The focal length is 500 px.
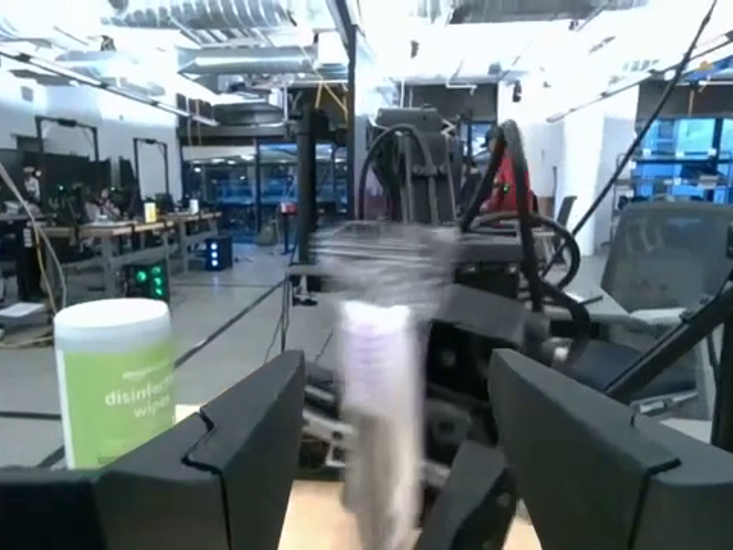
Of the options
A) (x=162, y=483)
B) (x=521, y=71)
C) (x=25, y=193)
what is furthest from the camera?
(x=521, y=71)

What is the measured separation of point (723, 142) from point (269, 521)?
20.598 ft

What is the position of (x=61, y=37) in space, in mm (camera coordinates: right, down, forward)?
(-2899, -2259, 4581)

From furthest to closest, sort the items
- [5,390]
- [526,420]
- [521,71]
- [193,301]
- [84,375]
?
[521,71], [193,301], [5,390], [84,375], [526,420]

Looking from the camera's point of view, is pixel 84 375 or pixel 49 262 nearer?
pixel 84 375

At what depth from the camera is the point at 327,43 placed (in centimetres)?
497.5

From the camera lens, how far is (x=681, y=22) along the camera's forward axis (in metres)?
4.438

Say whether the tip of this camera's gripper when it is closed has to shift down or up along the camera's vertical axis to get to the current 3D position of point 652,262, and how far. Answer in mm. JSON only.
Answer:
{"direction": "up", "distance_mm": 68}

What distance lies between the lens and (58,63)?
479.8 centimetres

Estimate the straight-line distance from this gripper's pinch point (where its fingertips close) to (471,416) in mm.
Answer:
144

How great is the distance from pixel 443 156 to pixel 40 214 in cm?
444.5

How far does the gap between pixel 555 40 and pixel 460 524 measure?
563.2 centimetres

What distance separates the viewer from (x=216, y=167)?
18.977ft

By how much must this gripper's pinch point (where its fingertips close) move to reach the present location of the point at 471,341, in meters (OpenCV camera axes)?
(0.043, 0.011, 0.125)

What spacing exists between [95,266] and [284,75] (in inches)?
115.72

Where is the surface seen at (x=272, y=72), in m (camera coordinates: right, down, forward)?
(-1.017, -2.182, 5.311)

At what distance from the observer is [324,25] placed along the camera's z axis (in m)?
4.331

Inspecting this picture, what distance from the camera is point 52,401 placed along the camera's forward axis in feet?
8.738

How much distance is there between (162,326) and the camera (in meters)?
0.485

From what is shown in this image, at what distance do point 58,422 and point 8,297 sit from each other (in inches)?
98.07

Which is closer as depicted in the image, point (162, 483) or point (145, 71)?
point (162, 483)

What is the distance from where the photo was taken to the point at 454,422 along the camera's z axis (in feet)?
0.787

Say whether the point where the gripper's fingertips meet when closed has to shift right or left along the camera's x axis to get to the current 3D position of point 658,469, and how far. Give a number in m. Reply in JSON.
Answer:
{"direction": "right", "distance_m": 0.028}

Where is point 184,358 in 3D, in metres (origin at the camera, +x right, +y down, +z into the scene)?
(-1.259, 0.574, 3.356)

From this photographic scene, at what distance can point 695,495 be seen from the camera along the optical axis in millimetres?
51

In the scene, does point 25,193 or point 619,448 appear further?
point 25,193

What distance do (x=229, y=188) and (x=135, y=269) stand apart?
5.496 feet
